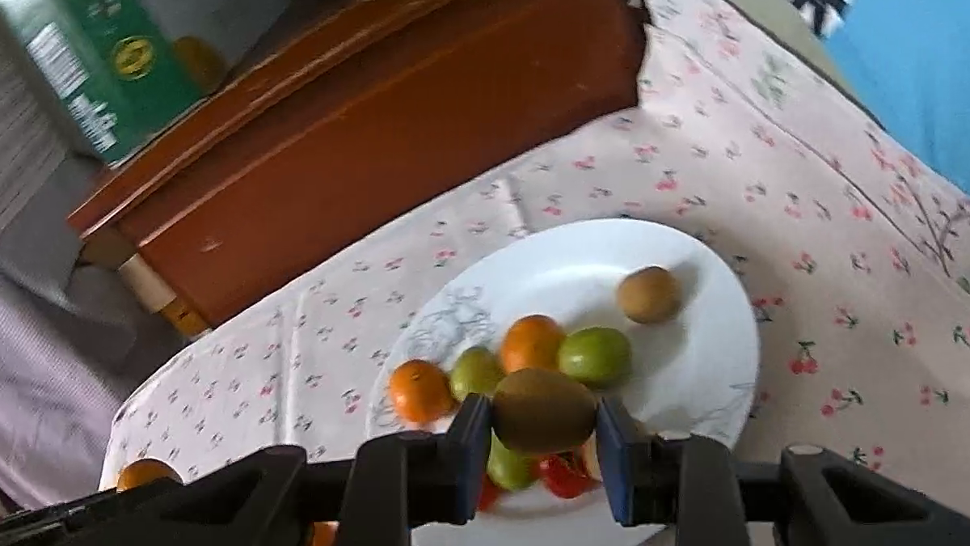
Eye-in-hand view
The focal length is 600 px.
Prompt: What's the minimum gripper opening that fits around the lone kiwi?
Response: 32 millimetres

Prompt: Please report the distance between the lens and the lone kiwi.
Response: 285 millimetres

